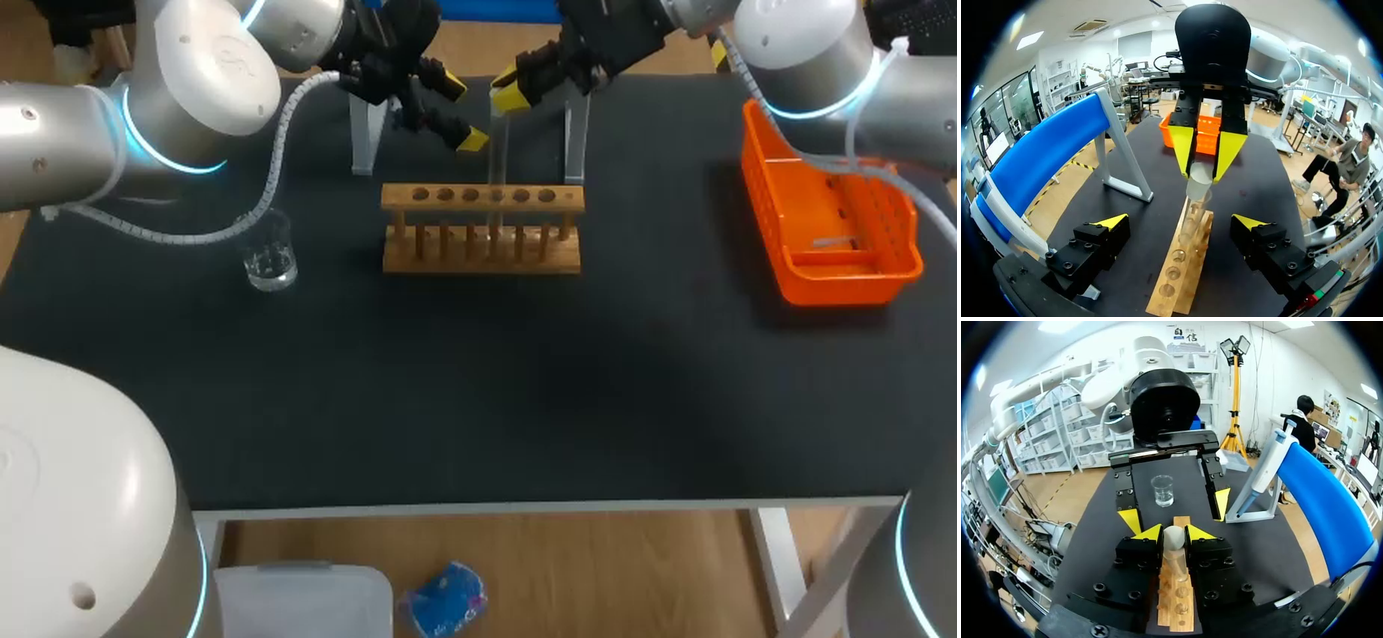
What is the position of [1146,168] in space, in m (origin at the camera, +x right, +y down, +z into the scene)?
(-0.104, 0.010, 0.435)

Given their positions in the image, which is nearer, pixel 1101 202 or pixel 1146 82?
pixel 1101 202

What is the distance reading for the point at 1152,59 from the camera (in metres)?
4.141

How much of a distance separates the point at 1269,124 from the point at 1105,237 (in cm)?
363.9

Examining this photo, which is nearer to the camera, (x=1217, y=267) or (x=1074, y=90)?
(x=1217, y=267)

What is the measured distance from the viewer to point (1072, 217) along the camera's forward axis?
283 mm

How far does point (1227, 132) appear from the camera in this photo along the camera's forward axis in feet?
0.318

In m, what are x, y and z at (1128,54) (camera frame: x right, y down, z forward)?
(-2.047, -4.531, 4.113)

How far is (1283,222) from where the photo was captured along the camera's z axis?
28.9 centimetres

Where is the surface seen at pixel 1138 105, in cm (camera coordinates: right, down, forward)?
(-78.7, -114.5, 245.2)

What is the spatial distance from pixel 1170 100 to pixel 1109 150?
233.2 centimetres

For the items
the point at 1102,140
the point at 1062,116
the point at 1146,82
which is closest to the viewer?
the point at 1062,116

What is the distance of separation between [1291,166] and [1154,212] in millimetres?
2224

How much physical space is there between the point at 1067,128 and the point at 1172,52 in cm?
17.8

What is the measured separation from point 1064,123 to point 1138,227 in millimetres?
261

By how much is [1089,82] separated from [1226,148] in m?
5.596

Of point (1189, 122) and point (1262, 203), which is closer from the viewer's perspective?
point (1189, 122)

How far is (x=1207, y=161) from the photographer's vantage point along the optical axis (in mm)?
468

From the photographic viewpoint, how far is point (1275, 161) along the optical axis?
0.489 meters

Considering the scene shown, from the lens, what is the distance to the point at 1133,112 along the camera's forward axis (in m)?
2.421

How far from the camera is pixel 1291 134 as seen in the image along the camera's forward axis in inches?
97.28

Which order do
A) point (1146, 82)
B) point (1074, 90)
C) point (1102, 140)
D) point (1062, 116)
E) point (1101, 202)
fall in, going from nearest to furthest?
point (1062, 116) → point (1102, 140) → point (1101, 202) → point (1146, 82) → point (1074, 90)

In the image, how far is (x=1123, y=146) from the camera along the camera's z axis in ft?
0.816
